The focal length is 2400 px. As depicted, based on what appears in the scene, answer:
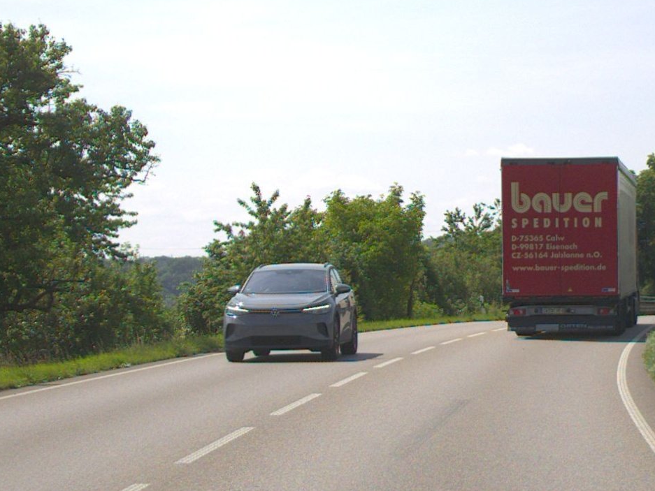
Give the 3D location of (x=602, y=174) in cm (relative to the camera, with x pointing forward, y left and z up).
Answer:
(5108, -588, 150)

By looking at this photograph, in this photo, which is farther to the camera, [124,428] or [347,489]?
[124,428]

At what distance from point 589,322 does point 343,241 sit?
24232 mm

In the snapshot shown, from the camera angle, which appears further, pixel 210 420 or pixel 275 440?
pixel 210 420

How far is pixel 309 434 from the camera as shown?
21203mm

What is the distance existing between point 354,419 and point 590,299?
2845 cm

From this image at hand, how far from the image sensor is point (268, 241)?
76.9m

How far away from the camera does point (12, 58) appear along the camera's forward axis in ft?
151

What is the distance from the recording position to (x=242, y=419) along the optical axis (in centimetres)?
2319

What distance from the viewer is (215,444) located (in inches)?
786

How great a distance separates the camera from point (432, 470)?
17.6m

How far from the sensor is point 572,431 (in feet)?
70.9

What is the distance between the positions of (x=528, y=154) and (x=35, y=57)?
1125 cm

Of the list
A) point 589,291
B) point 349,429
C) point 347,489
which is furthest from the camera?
point 589,291

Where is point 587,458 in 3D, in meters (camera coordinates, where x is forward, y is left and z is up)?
(18.75, -2.04, -1.66)

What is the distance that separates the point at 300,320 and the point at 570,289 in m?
12.4

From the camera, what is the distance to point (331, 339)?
40.1m

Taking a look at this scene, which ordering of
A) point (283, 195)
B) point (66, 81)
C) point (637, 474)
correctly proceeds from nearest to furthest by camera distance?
point (637, 474) → point (66, 81) → point (283, 195)

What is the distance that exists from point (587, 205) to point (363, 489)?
117 ft

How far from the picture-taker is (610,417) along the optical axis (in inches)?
940

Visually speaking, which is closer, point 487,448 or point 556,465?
point 556,465

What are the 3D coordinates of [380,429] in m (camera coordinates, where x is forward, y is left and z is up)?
(21.81, -0.49, -1.67)

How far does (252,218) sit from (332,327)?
34.2m
